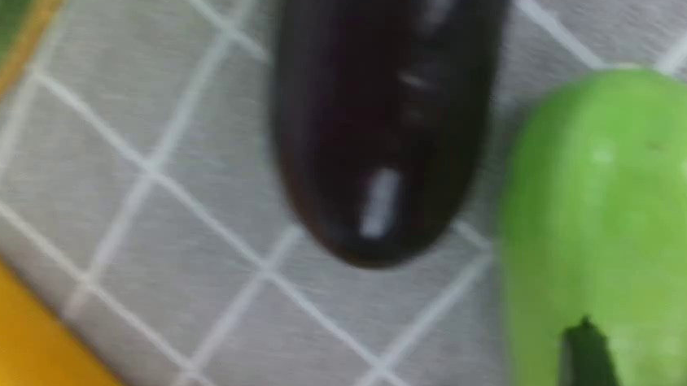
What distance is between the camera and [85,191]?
214 mm

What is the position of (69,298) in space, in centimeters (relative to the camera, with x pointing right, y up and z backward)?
(-8.2, -3.2, -23.3)

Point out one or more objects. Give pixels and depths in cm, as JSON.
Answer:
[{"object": "eggplant", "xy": [391, 77], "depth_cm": 12.6}, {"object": "gourd", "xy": [633, 184], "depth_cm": 12.0}]

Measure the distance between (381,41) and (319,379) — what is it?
11.4 centimetres

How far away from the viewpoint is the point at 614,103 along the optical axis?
4.82 inches

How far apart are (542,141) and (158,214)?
11.6 cm

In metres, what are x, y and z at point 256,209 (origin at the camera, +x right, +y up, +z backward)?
(-0.022, -0.004, -0.194)

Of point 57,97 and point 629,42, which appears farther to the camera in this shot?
point 57,97

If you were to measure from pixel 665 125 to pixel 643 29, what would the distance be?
31 millimetres

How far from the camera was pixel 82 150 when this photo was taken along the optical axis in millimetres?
209

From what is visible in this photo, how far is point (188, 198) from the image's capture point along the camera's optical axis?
20.1 centimetres

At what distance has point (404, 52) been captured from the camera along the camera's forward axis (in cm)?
12.4

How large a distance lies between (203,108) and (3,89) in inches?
1.76

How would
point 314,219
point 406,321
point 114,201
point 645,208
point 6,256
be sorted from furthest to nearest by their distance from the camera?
point 6,256 > point 114,201 > point 406,321 > point 314,219 > point 645,208

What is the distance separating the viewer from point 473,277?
176 millimetres

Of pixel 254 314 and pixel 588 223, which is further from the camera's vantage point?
pixel 254 314

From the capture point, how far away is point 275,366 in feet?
0.69

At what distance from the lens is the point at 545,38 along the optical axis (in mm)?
149
